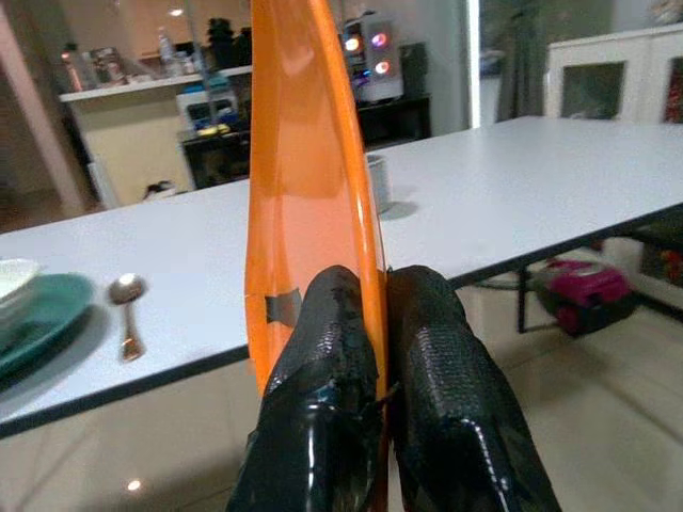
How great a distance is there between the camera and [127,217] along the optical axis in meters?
0.831

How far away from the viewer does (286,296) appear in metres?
0.216

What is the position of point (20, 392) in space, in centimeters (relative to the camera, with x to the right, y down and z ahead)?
(-25.9, 11.2, 35.4)

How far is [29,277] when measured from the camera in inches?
16.83

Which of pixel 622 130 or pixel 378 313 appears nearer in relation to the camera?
pixel 378 313

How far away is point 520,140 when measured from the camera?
0.896 m

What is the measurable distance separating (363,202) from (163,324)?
0.391 metres

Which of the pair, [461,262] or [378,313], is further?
[461,262]

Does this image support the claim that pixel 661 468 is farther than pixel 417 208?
Yes

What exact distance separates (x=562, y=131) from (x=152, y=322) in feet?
2.842

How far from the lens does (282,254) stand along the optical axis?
217 mm

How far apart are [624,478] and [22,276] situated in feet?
3.554

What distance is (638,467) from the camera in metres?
0.890

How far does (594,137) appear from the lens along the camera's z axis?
0.879 meters

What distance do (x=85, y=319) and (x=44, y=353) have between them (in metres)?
0.055

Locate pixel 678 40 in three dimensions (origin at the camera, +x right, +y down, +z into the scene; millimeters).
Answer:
(832, -526, 1057)

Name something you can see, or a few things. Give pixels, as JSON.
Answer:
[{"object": "plate", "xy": [311, 181]}]

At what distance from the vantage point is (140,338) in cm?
40.0
